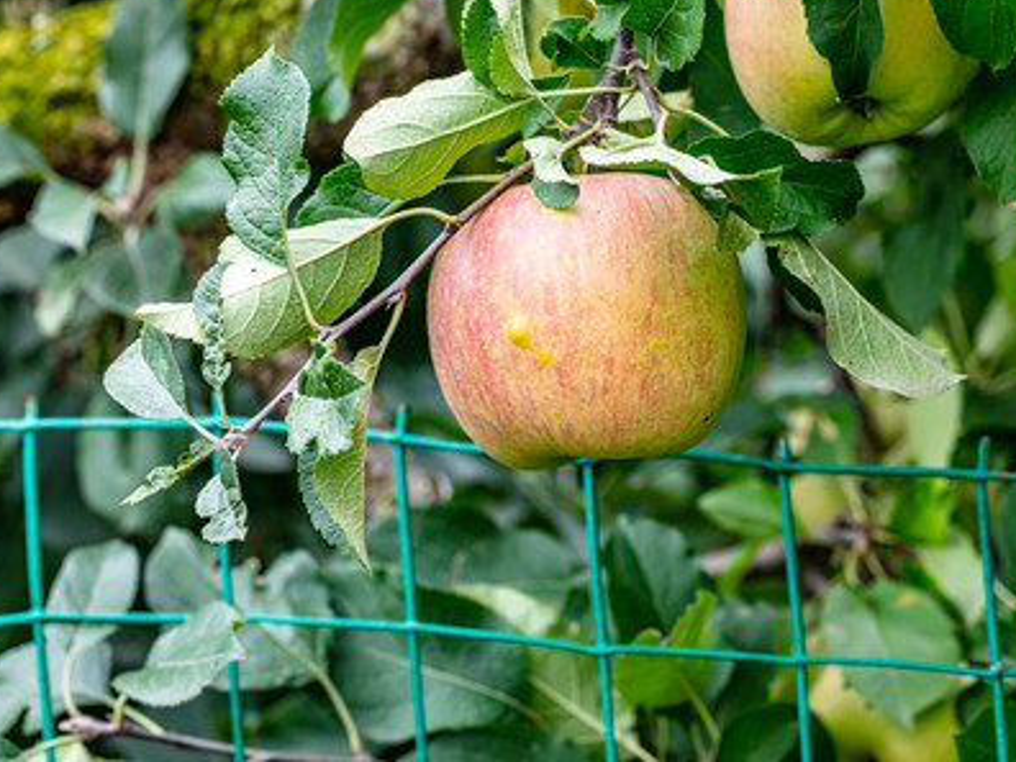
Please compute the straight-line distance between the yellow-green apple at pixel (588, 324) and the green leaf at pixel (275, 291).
approximately 8 cm
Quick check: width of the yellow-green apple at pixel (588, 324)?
approximately 8 cm
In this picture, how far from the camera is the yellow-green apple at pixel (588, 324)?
approximately 55 cm
